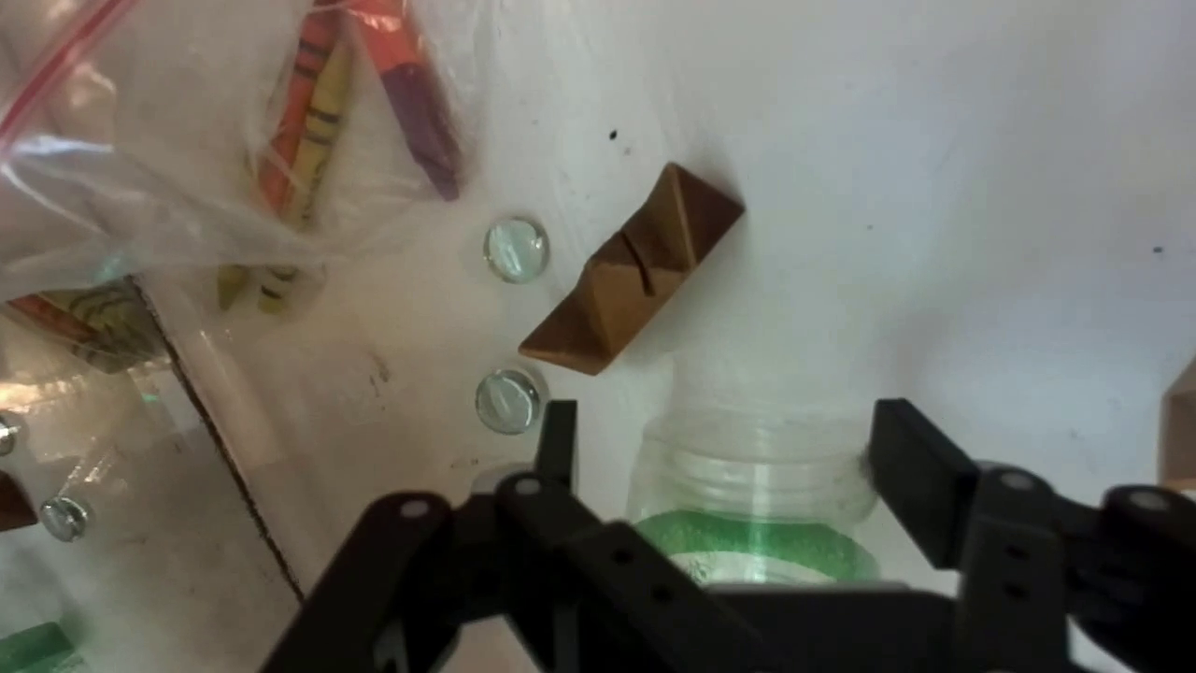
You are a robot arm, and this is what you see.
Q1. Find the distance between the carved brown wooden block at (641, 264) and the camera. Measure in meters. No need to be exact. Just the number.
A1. 0.17

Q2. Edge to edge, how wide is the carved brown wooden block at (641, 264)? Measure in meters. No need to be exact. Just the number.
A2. 0.02

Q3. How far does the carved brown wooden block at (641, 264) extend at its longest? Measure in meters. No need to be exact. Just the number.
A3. 0.06

